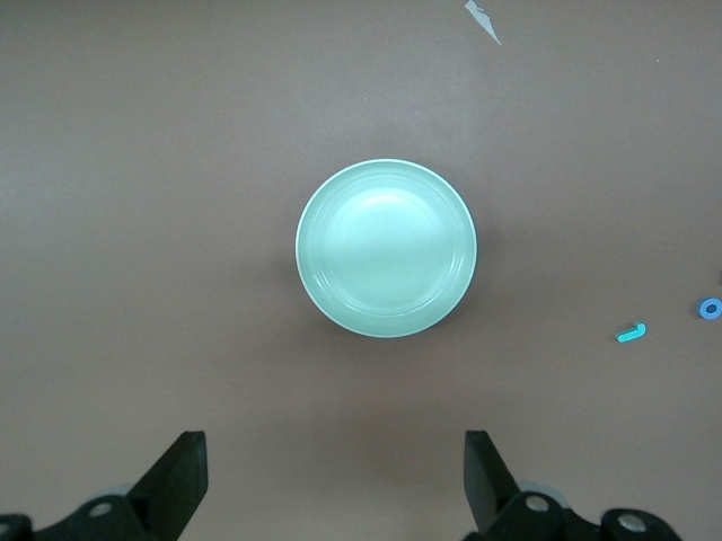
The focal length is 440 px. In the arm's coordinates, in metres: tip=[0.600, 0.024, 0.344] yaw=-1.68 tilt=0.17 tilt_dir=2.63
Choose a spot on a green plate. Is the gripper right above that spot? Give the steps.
Green plate: at (387, 249)
Spot straight below the gripper: (375, 255)
Error right in the picture ~ 0.013 m
Error up in the picture ~ 0.007 m
Picture right, in the arm's axes = (cos(yaw), sin(yaw)) = (cos(-1.68), sin(-1.68)) = (-0.109, -0.994)
Picture up, in the arm's axes = (-sin(yaw), cos(yaw)) = (0.994, -0.109)
Move = error right * picture right + error up * picture up = 0.013 * (-0.109, -0.994) + 0.007 * (0.994, -0.109) = (0.006, -0.014) m
Goal = tip + move = (0.600, 0.024) + (0.006, -0.014) = (0.606, 0.010) m
Length of the move = sqrt(0.006**2 + (-0.014)**2) = 0.015 m
Lined up (within 0.02 m)? 0.015 < 0.02, so yes
